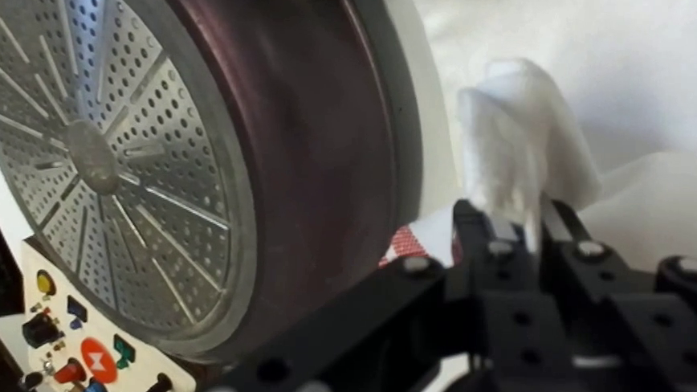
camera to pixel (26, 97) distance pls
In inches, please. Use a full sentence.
In camera coordinates, pixel (26, 97) has a depth of 13.3 inches.
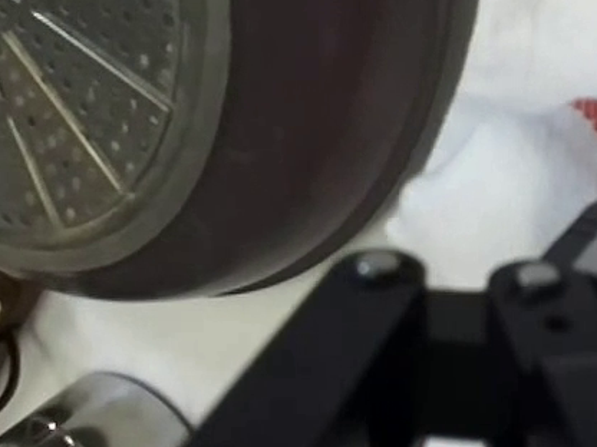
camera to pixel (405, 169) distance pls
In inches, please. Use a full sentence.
In camera coordinates, pixel (405, 169) has a depth of 13.5 inches.
